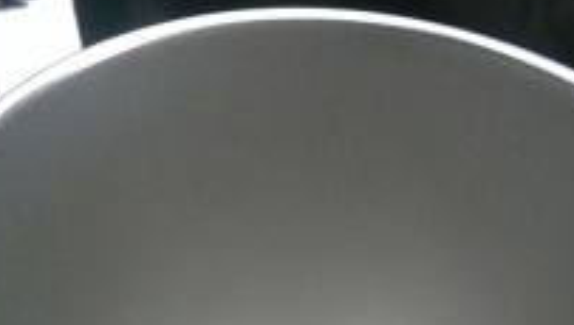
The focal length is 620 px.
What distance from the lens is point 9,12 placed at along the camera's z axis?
7.178 feet

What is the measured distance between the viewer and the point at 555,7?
109.3 centimetres

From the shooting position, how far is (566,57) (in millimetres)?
1111

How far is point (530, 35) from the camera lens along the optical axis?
44.76 inches

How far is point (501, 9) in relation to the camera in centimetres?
115.0

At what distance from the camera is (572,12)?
42.48 inches

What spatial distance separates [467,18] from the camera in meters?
1.195
